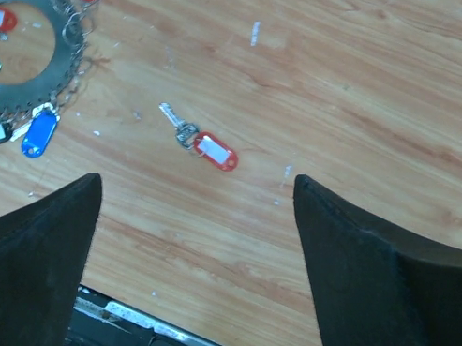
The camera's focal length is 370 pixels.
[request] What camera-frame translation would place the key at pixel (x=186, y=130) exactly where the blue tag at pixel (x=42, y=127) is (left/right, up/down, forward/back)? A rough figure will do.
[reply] left by 140 millimetres, up by 3 millimetres and back by 8 millimetres
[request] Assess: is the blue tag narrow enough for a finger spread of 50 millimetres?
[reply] yes
